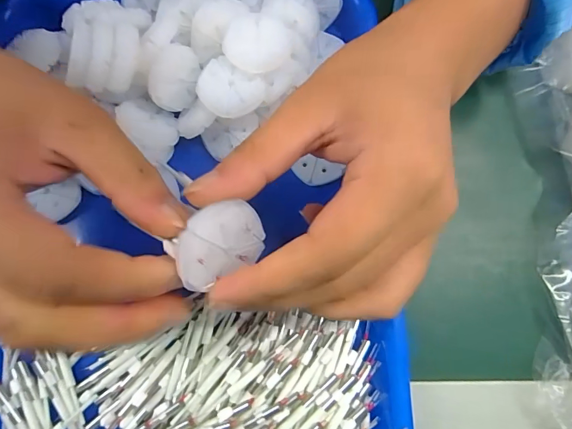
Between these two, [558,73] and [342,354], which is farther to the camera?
[558,73]

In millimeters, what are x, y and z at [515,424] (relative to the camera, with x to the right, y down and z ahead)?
(136, 125, 241)

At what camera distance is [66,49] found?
10.01 inches

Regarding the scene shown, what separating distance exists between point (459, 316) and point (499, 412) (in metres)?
0.059

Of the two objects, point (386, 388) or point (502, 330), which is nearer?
point (386, 388)

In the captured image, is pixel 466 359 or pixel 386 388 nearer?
pixel 386 388

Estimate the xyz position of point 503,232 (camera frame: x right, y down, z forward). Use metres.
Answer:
(0.144, 0.012, 0.268)

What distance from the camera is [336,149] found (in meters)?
0.159

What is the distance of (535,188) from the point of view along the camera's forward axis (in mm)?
268

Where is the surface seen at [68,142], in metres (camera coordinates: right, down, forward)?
(-0.083, -0.028, 0.156)

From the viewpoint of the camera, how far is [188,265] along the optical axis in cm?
14.8

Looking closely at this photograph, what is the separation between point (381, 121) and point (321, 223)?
43 millimetres

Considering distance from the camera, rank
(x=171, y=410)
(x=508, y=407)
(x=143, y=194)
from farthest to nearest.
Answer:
(x=508, y=407), (x=171, y=410), (x=143, y=194)

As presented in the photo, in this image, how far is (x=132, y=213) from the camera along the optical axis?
153 mm

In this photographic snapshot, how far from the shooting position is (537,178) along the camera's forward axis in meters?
0.268

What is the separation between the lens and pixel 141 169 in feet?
0.514

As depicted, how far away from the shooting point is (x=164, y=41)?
224mm

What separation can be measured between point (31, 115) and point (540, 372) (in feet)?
0.929

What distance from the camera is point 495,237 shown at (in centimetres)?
27.0

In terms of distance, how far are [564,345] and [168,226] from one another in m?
0.235

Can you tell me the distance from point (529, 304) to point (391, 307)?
5.31 inches

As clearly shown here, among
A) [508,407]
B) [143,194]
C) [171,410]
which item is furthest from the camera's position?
[508,407]

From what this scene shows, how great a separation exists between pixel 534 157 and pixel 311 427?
8.74 inches
